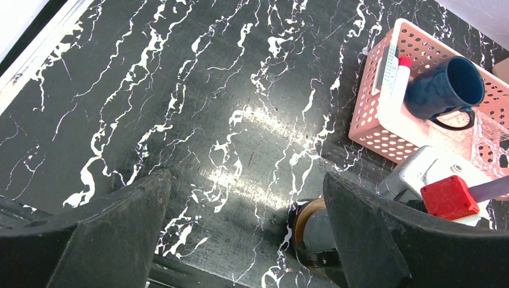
sideways move needed to align with the dark blue mug? Roughly is fine. Write numbers in words.
right by thirty-two centimetres
How far to go forward till I'm level with the dark blue mug? Roughly is fine. Write numbers in words.
twenty-five centimetres
